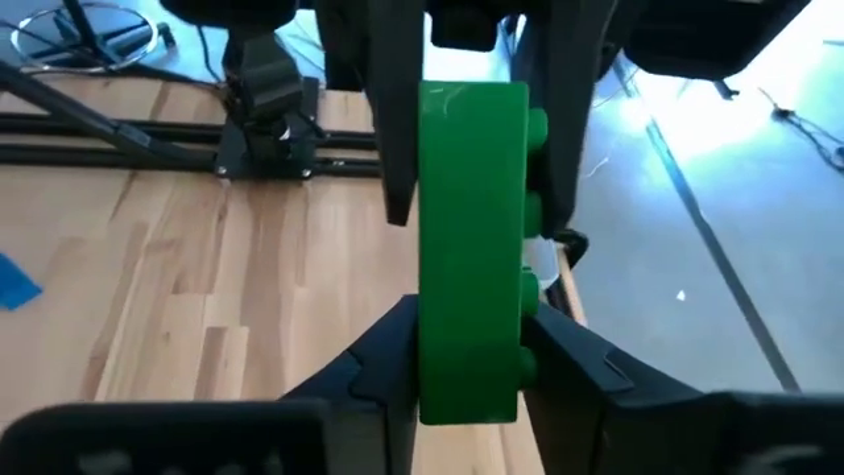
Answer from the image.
offset to the block at (470, 251), gripper frame ... Left: 0.2 cm, up: 2.3 cm, back: 1.5 cm.
